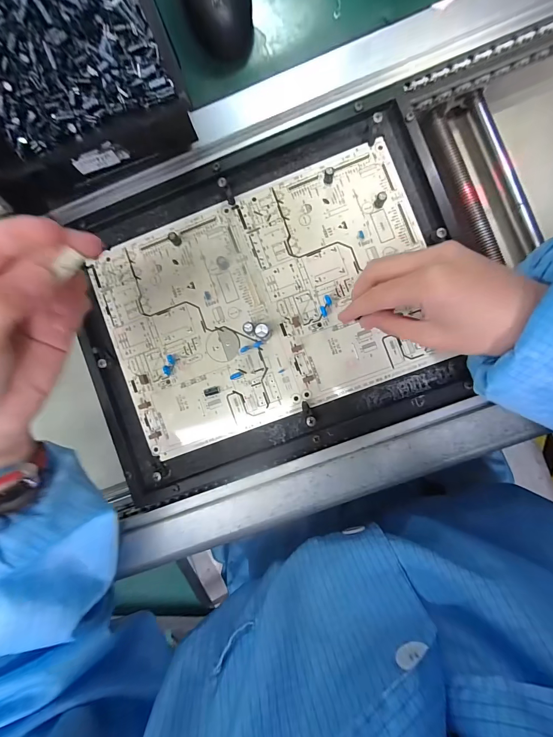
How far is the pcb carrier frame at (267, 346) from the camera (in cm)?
27.2
